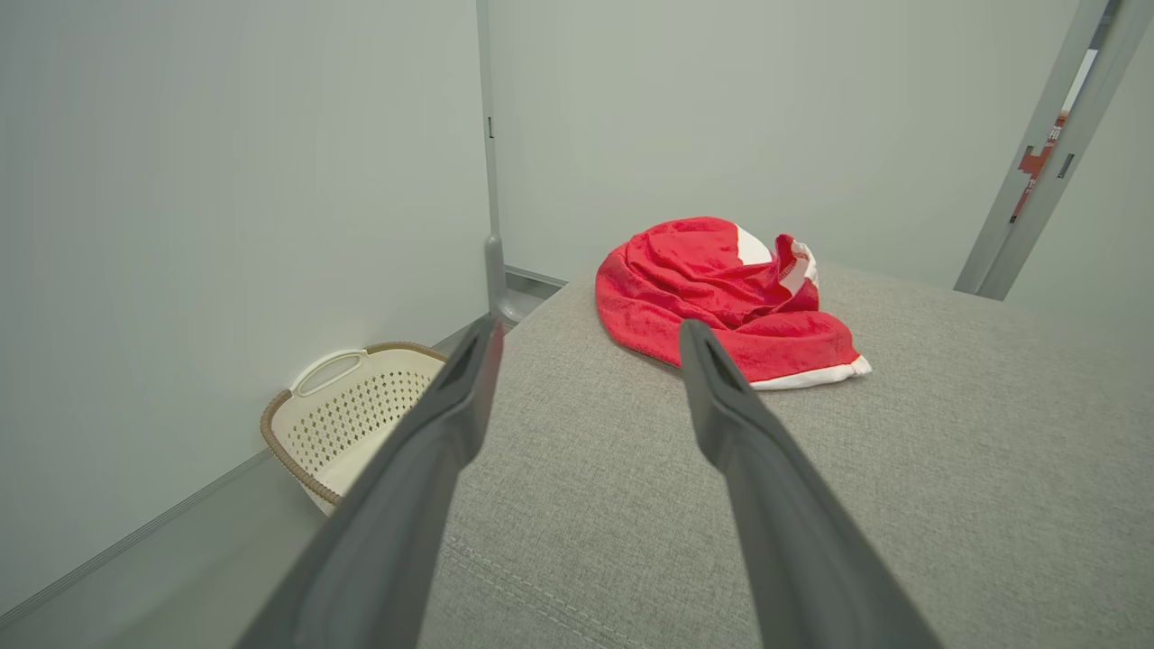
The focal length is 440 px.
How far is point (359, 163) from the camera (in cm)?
59.2
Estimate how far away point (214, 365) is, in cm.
51.2
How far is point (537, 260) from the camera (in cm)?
110.0
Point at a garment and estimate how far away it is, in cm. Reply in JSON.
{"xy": [695, 269], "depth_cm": 41.4}
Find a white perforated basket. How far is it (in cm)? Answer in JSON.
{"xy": [330, 420], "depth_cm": 65.8}
